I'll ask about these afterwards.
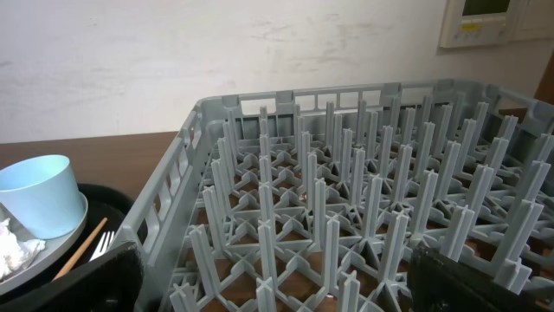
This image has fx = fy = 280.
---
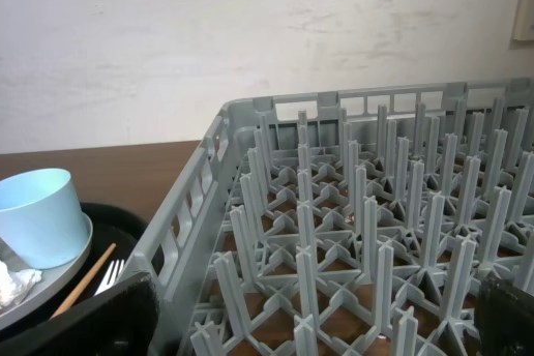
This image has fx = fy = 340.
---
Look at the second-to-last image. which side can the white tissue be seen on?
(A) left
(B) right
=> (A) left
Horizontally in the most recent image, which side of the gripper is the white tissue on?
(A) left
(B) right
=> (A) left
